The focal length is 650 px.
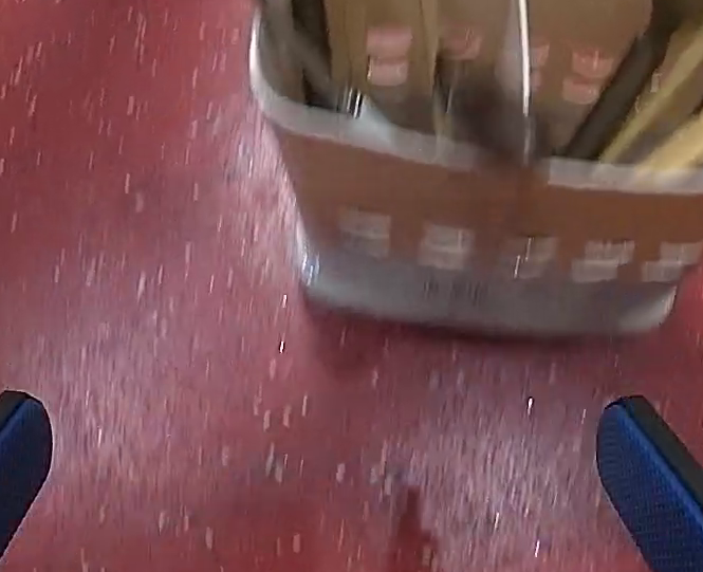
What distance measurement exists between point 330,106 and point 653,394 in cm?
17.7

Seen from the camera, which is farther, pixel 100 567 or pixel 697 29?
pixel 100 567

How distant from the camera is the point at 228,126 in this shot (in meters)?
0.304

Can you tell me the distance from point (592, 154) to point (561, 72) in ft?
0.111

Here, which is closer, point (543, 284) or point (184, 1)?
point (543, 284)

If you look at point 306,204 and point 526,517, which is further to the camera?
point 526,517

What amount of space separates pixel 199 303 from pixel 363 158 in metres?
0.139

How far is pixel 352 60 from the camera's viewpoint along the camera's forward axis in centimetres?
19.3

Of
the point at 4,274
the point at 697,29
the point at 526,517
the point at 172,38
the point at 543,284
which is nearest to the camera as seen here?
the point at 697,29

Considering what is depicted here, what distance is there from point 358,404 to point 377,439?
0.052ft

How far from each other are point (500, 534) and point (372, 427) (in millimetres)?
65

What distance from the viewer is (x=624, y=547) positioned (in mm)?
227

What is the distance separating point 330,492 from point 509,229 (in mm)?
125

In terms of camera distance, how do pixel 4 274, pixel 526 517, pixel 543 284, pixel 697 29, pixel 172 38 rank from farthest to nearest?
pixel 172 38 > pixel 4 274 > pixel 526 517 > pixel 543 284 > pixel 697 29

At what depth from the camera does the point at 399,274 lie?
21.9 cm

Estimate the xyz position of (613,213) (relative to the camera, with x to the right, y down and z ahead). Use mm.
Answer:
(68, -18, 159)

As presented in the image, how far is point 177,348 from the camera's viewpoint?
0.263 meters

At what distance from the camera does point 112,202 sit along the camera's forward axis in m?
0.289

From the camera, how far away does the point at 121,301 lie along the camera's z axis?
27.0cm

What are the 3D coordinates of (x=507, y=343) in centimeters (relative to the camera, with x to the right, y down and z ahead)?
(6.4, 2.4, 26.1)

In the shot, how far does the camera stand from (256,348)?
0.262 metres

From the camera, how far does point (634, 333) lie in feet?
0.844

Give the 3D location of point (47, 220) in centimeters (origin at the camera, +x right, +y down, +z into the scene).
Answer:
(-14.5, -2.9, 28.5)
